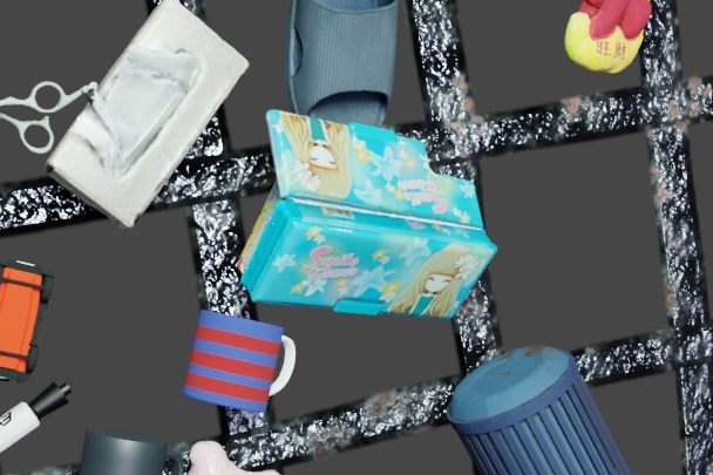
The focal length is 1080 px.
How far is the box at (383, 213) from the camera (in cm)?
94.9
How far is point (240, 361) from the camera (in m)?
0.917
